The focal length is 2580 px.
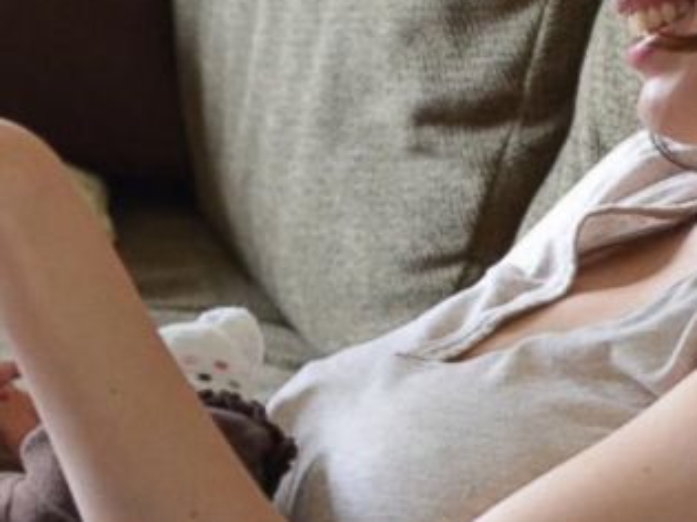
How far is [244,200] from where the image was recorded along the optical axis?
8.13 feet

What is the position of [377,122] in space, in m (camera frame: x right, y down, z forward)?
(0.02, -0.11, 2.13)

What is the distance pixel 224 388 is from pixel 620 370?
391 millimetres

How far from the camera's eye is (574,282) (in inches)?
60.8

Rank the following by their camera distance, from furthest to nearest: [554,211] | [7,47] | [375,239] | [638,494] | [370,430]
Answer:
[7,47], [375,239], [554,211], [370,430], [638,494]

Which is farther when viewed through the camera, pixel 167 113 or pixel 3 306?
pixel 167 113

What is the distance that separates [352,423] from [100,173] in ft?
4.50

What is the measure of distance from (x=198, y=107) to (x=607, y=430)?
1379mm

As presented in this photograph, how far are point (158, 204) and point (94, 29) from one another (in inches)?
8.1

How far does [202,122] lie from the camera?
266 cm

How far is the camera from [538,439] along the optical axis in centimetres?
137

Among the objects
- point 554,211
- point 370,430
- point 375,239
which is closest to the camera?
point 370,430

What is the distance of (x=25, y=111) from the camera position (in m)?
2.75

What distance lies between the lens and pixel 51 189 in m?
1.28

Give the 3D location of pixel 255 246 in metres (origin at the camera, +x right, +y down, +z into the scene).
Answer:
(-0.09, -0.01, 2.46)

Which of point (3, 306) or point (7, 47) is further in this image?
point (7, 47)

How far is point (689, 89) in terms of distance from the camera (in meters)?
1.46

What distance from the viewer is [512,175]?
199 cm

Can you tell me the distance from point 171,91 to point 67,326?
1545 millimetres

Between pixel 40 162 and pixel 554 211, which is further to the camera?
pixel 554 211

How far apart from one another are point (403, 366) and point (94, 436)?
307 mm

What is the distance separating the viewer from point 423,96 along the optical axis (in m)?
2.06

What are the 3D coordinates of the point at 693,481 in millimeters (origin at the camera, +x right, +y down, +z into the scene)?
(160, 102, 1209)
